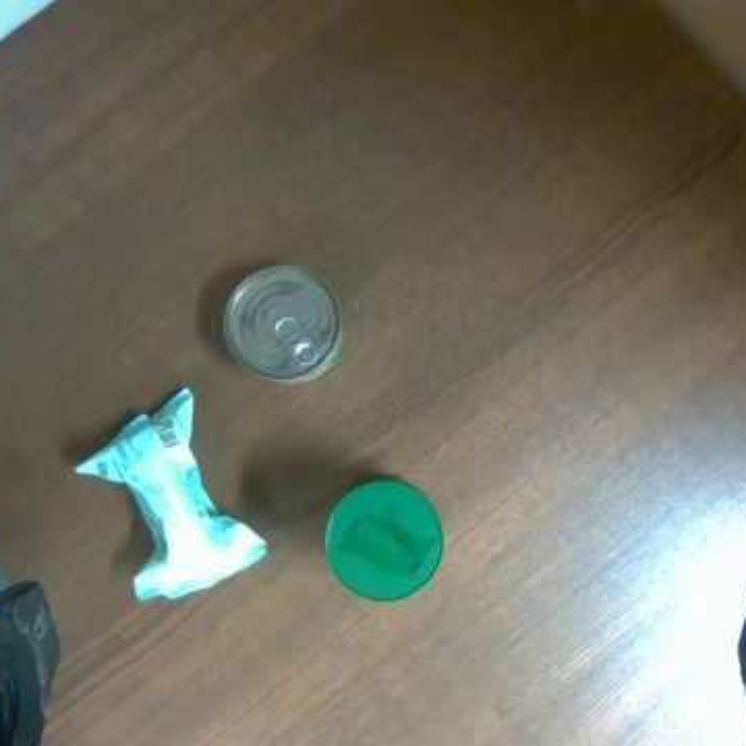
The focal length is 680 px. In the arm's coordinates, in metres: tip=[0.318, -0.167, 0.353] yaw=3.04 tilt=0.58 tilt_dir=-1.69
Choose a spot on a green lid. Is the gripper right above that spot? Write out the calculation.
Green lid: at (382, 531)
Going straight down, the gripper lands at: (396, 513)
Error right in the picture ≈ -0.008 m
Error up in the picture ≈ -0.011 m
Picture right, in the arm's axes = (cos(yaw), sin(yaw)) = (cos(3.04), sin(3.04)) = (-0.995, 0.101)
Picture up, in the arm's axes = (-sin(yaw), cos(yaw)) = (-0.101, -0.995)
Move = error right × picture right + error up × picture up = -0.008 × (-0.995, 0.101) + (-0.011) × (-0.101, -0.995) = (0.009, 0.010) m
Target = tip + move = (0.318, -0.167) + (0.009, 0.010) = (0.327, -0.157) m
Length of the move = √(0.009² + 0.010²) = 0.013 m
Lined up (within 0.02 m)? 0.013 < 0.02, so yes
